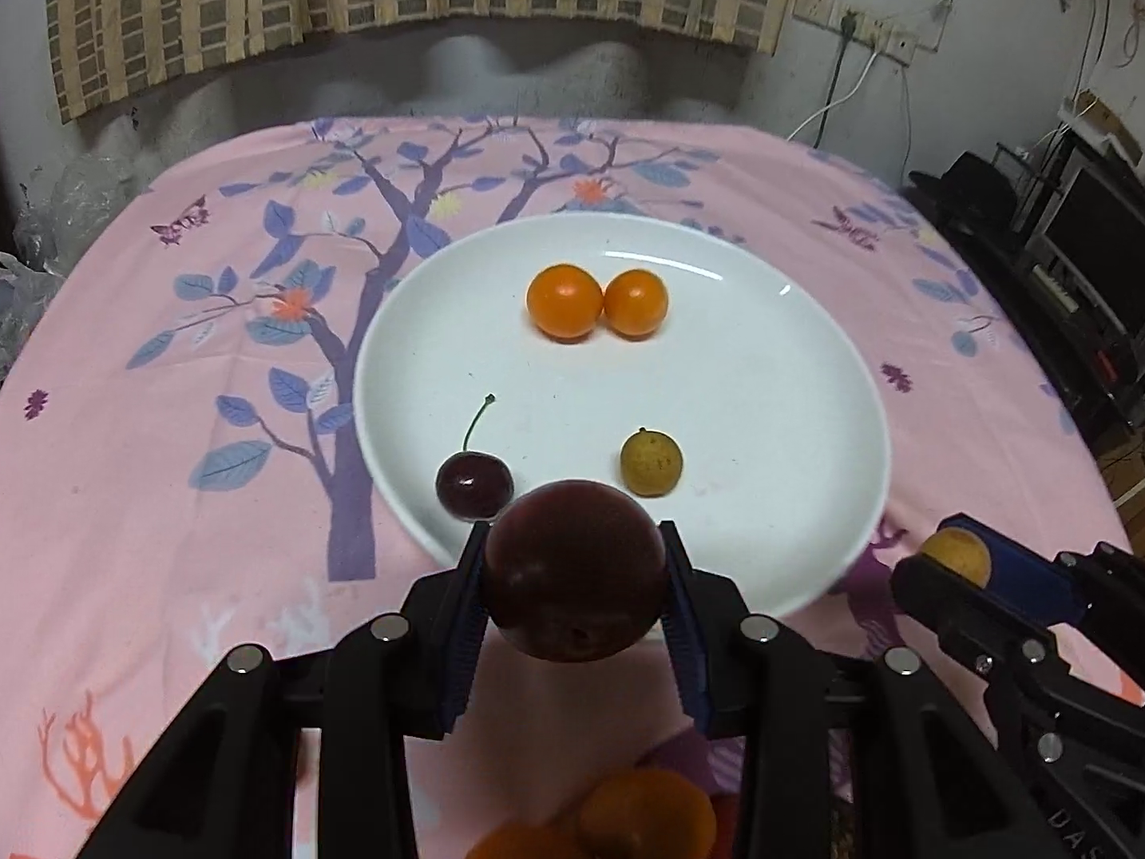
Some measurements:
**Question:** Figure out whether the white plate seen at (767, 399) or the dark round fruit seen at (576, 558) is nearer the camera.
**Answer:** The dark round fruit

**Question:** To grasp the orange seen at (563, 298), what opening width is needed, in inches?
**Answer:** 1.5 in

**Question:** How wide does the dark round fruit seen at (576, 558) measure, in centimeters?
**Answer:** 3.8 cm

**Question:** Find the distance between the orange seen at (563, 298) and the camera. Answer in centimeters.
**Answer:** 24.0 cm

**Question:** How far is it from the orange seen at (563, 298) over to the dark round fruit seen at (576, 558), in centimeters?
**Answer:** 17.1 cm

